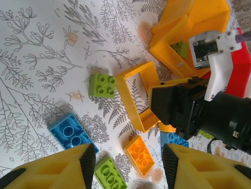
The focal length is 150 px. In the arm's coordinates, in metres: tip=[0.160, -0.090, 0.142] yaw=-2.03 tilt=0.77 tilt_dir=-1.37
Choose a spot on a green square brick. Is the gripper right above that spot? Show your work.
Green square brick: at (102, 85)
Spot straight below the gripper: (70, 123)
Error right in the image ≈ 0.041 m
Error up in the image ≈ 0.047 m
Image right, in the arm's axes = (cos(yaw), sin(yaw)) = (cos(-2.03), sin(-2.03)) = (-0.443, -0.896)
Image up, in the arm's axes = (-sin(yaw), cos(yaw)) = (0.896, -0.443)
Move = error right × image right + error up × image up = 0.041 × (-0.443, -0.896) + 0.047 × (0.896, -0.443) = (0.024, -0.058) m
New position = tip + move = (0.160, -0.090) + (0.024, -0.058) = (0.184, -0.148) m
Distance to move = √(0.024² + (-0.058)²) = 0.063 m
Lined up (within 0.02 m)? 0.063 ≥ 0.02, so no
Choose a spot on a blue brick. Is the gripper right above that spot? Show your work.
Blue brick: at (68, 132)
Spot straight below the gripper: (70, 123)
Error right in the image ≈ -0.004 m
Error up in the image ≈ -0.011 m
Image right, in the arm's axes = (cos(yaw), sin(yaw)) = (cos(-2.03), sin(-2.03)) = (-0.443, -0.896)
Image up, in the arm's axes = (-sin(yaw), cos(yaw)) = (0.896, -0.443)
Move = error right × image right + error up × image up = -0.004 × (-0.443, -0.896) + (-0.011) × (0.896, -0.443) = (-0.008, 0.008) m
New position = tip + move = (0.160, -0.090) + (-0.008, 0.008) = (0.152, -0.082) m
Distance to move = √((-0.008)² + 0.008²) = 0.011 m
Lined up (within 0.02 m)? 0.011 < 0.02, so yes
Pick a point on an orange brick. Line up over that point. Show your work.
Orange brick: at (140, 151)
Spot straight below the gripper: (70, 123)
Error right in the image ≈ 0.112 m
Error up in the image ≈ -0.061 m
Image right, in the arm's axes = (cos(yaw), sin(yaw)) = (cos(-2.03), sin(-2.03)) = (-0.443, -0.896)
Image up, in the arm's axes = (-sin(yaw), cos(yaw)) = (0.896, -0.443)
Move = error right × image right + error up × image up = 0.112 × (-0.443, -0.896) + (-0.061) × (0.896, -0.443) = (-0.104, -0.073) m
New position = tip + move = (0.160, -0.090) + (-0.104, -0.073) = (0.056, -0.163) m
Distance to move = √((-0.104)² + (-0.073)²) = 0.127 m
Lined up to begin with (within 0.02 m)? 0.127 ≥ 0.02, so no
